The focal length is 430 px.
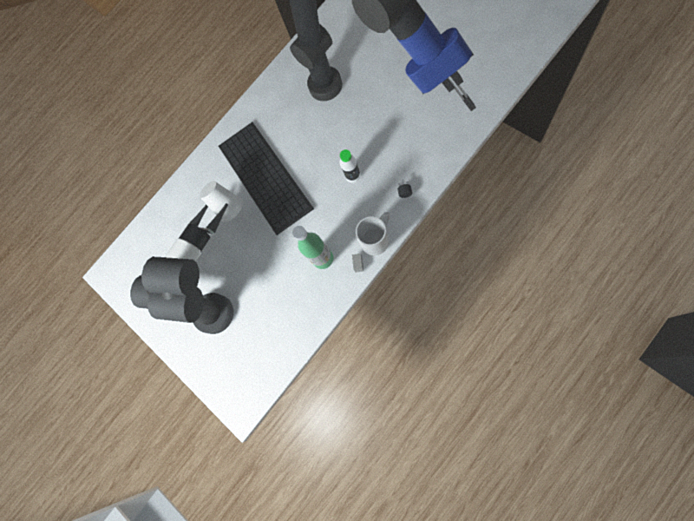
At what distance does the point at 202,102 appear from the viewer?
256.7cm

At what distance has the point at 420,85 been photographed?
0.823m

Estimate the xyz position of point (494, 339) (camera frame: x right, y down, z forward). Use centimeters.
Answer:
(66.3, 35.2, 193.5)

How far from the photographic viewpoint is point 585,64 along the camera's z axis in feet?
7.184

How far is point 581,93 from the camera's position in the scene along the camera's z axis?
2.155 meters

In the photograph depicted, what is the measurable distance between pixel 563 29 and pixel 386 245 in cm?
80.7

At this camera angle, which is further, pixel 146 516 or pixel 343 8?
pixel 146 516

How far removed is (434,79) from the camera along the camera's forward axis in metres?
0.812

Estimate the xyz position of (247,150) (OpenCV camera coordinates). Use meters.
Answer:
(-0.298, -0.329, 1.292)

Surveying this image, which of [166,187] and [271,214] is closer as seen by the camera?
[271,214]

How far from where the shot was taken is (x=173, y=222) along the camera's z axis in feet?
4.247

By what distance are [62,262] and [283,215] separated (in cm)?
190.1

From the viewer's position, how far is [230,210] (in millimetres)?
1155

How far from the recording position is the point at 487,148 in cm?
217.1

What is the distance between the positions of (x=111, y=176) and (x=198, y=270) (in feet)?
6.340

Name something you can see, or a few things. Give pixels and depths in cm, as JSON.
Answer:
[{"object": "keyboard", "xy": [265, 178], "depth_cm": 126.0}, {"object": "charger", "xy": [404, 189], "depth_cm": 114.9}, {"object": "block", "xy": [357, 262], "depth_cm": 112.8}, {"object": "bottle", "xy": [313, 247], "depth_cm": 102.2}]

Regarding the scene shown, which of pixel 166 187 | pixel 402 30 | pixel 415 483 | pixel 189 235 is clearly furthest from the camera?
pixel 415 483

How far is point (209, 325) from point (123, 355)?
1.384m
